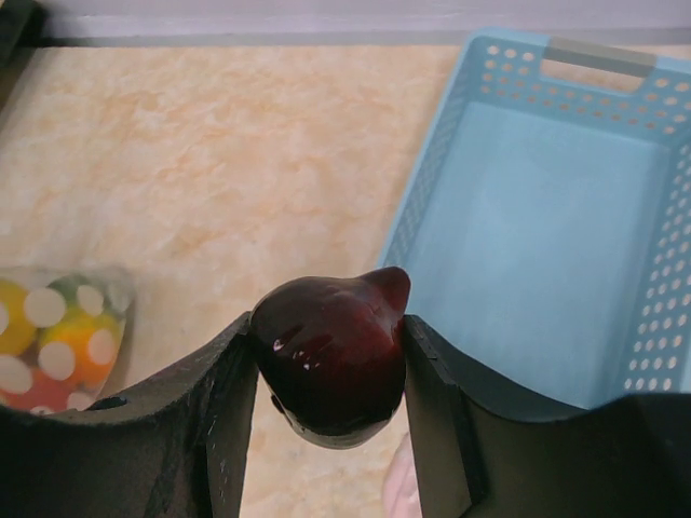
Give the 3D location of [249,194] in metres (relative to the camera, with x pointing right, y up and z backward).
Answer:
(-0.099, 0.070, -0.440)

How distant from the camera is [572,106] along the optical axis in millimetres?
383

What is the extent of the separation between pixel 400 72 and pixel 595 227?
252 mm

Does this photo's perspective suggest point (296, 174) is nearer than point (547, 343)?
No

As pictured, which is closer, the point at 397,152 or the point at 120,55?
the point at 397,152

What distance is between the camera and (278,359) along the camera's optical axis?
118 millimetres

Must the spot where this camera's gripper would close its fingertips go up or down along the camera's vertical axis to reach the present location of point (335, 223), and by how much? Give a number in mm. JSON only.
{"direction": "up", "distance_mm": 58}

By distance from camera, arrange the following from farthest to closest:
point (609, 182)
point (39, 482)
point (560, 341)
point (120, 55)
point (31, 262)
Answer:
1. point (120, 55)
2. point (31, 262)
3. point (609, 182)
4. point (560, 341)
5. point (39, 482)

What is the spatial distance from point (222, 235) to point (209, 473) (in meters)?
0.366

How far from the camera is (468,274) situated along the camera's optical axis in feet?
1.240

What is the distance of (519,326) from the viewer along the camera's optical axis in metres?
0.359

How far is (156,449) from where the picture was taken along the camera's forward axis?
6.1 centimetres

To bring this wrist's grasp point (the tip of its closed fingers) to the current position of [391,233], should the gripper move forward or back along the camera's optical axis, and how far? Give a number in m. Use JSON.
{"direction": "forward", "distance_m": 0.166}

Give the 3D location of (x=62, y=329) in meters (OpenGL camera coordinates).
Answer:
(-0.221, -0.052, -0.326)

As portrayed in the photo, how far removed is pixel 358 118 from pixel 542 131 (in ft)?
0.599

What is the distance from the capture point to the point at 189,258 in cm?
42.9

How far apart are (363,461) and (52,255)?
1.286 feet

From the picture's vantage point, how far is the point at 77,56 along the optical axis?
1.770 feet

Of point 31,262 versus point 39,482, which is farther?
point 31,262

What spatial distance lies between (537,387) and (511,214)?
0.503 ft

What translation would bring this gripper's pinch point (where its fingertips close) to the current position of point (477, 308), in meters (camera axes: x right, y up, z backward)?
(0.119, -0.020, -0.220)

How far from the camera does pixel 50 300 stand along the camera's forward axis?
1.071 feet

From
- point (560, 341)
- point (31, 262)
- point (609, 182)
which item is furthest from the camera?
point (31, 262)

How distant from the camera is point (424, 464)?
0.114 metres

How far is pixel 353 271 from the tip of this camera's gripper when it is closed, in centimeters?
24.9

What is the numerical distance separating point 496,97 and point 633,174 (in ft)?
0.470

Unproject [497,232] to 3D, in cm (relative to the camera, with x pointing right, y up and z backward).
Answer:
(13.8, 2.7, -38.5)
